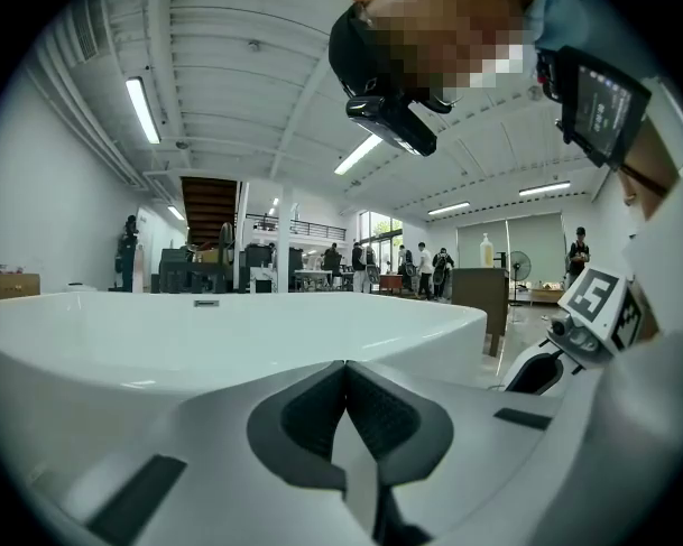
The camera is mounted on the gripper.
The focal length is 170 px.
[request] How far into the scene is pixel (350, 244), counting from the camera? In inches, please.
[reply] ~236.6in
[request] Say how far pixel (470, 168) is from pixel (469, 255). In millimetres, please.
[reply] ~3189mm
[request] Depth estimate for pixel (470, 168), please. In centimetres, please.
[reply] ~258.9cm
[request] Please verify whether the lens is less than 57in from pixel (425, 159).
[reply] no
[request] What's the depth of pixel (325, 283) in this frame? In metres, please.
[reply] ~3.867m
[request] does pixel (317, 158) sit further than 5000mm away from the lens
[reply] no
